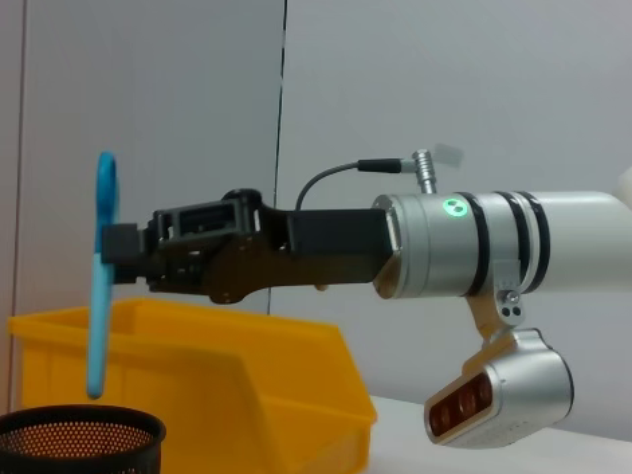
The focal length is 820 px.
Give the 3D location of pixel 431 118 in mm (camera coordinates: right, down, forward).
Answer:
(125, -128, 890)

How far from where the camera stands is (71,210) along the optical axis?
2.081ft

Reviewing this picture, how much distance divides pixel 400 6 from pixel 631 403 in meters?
0.477

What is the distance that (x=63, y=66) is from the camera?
61.5 centimetres

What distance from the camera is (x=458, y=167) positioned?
0.880m

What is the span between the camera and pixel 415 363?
0.902 m

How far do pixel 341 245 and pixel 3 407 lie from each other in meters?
0.309

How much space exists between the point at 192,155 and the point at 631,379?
484mm

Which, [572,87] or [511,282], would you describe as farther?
[572,87]

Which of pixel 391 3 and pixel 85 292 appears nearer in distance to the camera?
pixel 85 292

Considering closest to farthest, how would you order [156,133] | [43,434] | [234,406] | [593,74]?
[43,434] → [234,406] → [156,133] → [593,74]

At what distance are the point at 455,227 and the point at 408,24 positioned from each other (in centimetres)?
51.3

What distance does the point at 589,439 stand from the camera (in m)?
0.784

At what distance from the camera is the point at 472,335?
87.8 cm

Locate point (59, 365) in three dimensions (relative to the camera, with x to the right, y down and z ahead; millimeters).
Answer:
(-169, 85, 539)

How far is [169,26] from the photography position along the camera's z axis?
2.427ft

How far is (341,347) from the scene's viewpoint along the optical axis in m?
0.594
